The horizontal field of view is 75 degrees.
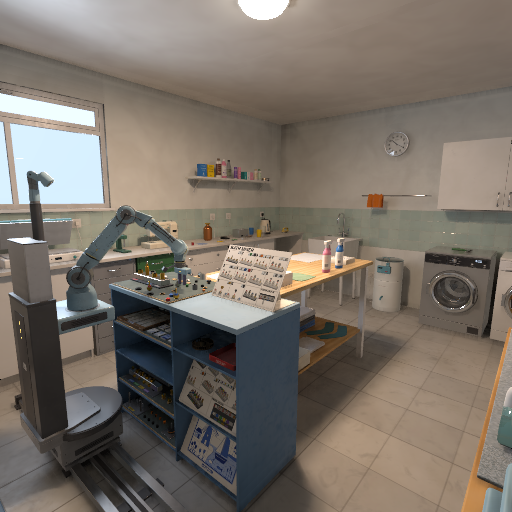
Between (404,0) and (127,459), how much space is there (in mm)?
3049

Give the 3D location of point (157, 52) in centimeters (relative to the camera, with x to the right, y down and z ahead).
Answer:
(-80.7, -166.7, 271.3)

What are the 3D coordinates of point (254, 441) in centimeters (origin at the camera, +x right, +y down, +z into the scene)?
(-0.7, 85.4, 152.4)

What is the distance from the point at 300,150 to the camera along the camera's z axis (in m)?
5.177

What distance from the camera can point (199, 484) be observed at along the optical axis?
5.405 ft

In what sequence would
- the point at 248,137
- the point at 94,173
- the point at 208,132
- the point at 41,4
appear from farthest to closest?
the point at 248,137, the point at 208,132, the point at 94,173, the point at 41,4

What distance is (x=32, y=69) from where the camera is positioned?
2.750 m

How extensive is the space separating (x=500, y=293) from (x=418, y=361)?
117.8cm

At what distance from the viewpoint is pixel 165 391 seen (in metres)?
1.977

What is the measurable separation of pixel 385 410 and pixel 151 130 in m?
3.445

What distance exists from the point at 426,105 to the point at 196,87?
272.2cm

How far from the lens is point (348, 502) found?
1555mm

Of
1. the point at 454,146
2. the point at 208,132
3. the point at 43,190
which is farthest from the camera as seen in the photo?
the point at 208,132

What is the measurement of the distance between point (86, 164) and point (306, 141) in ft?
10.446

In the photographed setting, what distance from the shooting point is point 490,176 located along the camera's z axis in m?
3.396

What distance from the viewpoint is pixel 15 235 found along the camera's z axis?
2587mm

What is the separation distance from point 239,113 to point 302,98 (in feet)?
3.426

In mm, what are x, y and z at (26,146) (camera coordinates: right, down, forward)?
(-1960, -935, 2828)

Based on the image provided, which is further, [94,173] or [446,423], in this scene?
[94,173]

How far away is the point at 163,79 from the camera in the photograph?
332.9cm

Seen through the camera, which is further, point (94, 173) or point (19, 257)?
point (94, 173)

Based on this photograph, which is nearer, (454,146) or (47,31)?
(47,31)

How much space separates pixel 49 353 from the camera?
1558mm
